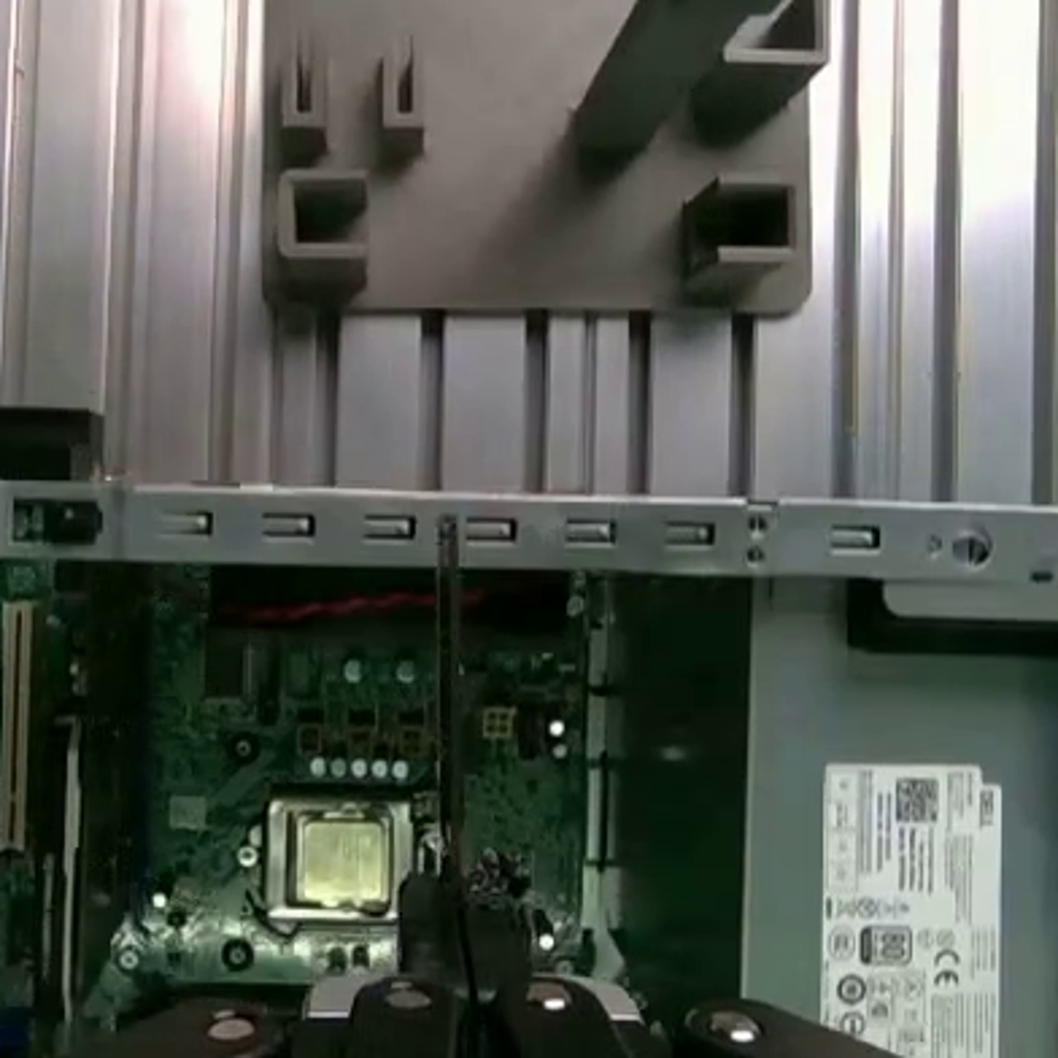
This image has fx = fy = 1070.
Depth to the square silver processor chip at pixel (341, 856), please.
15.0 inches.
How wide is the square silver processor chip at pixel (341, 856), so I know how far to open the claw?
2.0 inches.
